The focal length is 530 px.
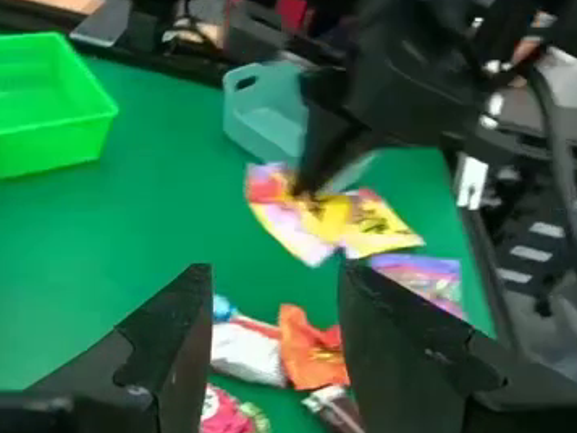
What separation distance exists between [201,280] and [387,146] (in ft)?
0.780

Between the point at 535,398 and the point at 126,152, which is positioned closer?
the point at 535,398

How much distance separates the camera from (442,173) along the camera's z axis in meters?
0.586

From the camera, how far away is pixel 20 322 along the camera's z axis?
0.308 metres

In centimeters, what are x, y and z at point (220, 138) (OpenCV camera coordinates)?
(-6.9, -7.8, 51.7)

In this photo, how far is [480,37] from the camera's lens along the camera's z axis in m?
0.263

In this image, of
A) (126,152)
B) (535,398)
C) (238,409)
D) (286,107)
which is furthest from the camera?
(286,107)

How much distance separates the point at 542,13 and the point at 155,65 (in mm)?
423

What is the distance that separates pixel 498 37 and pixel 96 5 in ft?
1.907

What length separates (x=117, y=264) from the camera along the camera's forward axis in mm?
364

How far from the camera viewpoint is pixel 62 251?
35.7cm

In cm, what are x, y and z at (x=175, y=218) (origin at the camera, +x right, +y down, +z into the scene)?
(-9.2, 0.2, 41.5)

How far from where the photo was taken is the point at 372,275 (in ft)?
0.323

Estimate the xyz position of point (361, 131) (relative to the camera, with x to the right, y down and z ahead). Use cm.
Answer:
(4.1, -5.0, 31.2)

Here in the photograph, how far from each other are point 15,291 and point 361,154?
238 mm

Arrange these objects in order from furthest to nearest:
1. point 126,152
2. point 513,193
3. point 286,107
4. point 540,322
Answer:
1. point 540,322
2. point 513,193
3. point 286,107
4. point 126,152

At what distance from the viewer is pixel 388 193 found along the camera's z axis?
52.9 cm

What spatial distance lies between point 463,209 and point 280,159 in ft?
0.645

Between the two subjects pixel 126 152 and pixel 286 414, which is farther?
pixel 126 152

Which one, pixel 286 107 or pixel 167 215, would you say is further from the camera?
pixel 286 107

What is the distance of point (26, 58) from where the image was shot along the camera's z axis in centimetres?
46.3

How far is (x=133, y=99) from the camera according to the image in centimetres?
52.5

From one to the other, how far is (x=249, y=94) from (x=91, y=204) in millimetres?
211
